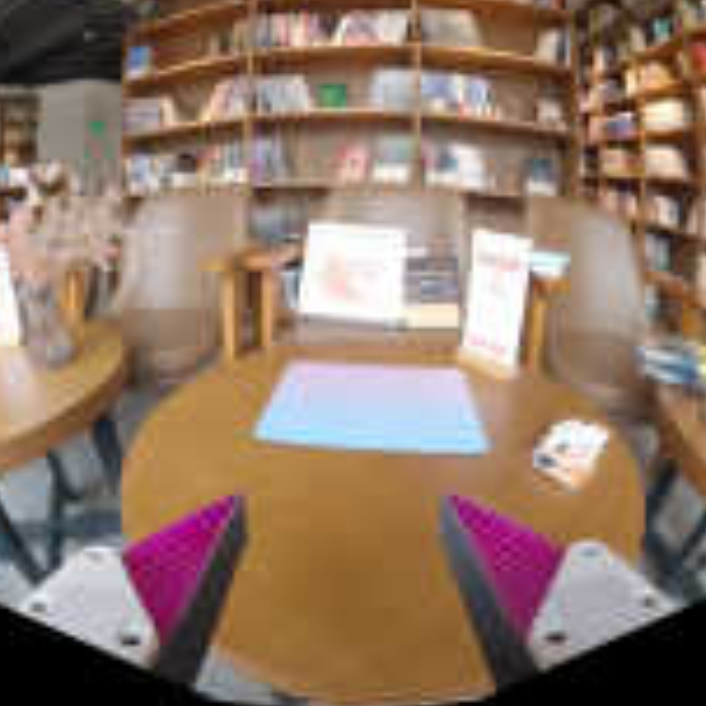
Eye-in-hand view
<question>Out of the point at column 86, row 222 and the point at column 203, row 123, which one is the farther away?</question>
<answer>The point at column 203, row 123 is further.</answer>
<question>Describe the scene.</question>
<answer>A two-jawed gripper with pink ribbed pads is over a round wooden table holding a pink and blue mat, a small white item with orange and black markings, and an upright sign. Brown padded chairs stand around the table, with a framed picture propped on one of them. Shelves full of books fill the background, and dried flowers stand in a vase on a table to the left.</answer>
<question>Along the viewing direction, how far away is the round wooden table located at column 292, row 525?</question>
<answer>Estimated at 32.8 cm.</answer>
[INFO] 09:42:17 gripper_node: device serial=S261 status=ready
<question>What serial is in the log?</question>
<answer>The serial in the log is S261.</answer>
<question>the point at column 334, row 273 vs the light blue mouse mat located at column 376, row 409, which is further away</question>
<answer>The point at column 334, row 273, I'd say.</answer>
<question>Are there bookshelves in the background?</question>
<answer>Yes, tall wooden bookshelves line the background.</answer>
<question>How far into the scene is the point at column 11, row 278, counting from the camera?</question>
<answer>The point at column 11, row 278 sits about 61.9 cm away.</answer>
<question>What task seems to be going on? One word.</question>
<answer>Unclear</answer>
